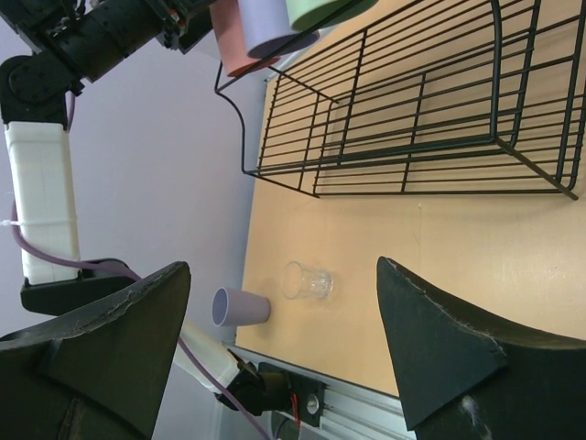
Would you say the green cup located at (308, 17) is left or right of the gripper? Right
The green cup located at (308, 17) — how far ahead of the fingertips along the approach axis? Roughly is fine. 28 cm
